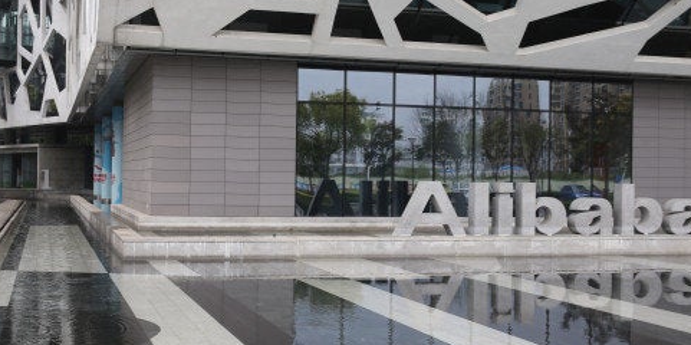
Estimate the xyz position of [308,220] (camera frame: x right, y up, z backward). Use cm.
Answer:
(-120, -155, -2536)

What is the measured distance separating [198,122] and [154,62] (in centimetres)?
227

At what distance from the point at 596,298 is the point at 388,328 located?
14.9 ft

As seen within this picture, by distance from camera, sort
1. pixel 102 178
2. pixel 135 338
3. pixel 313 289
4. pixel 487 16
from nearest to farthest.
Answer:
1. pixel 135 338
2. pixel 313 289
3. pixel 487 16
4. pixel 102 178

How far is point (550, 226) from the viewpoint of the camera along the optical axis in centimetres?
2011

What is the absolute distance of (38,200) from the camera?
52.7 m

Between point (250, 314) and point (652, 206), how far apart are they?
547 inches

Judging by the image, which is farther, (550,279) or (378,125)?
(378,125)

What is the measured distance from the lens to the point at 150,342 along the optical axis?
8912 mm

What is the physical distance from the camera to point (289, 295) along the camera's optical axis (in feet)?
41.6

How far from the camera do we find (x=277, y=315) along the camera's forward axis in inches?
429

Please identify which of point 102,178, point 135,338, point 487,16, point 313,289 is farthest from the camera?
point 102,178

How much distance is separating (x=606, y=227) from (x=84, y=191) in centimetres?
4645

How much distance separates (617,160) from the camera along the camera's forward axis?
96.2 feet

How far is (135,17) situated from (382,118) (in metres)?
8.95

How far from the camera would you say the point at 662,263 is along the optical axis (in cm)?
1824

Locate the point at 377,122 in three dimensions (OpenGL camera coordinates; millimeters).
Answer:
(1081, 1699, -27098)

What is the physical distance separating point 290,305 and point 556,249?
945cm

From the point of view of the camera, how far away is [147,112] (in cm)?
2553

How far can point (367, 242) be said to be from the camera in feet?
59.6

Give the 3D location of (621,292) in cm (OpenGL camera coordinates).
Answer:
(471, -205, -1360)

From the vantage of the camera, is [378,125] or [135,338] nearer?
[135,338]
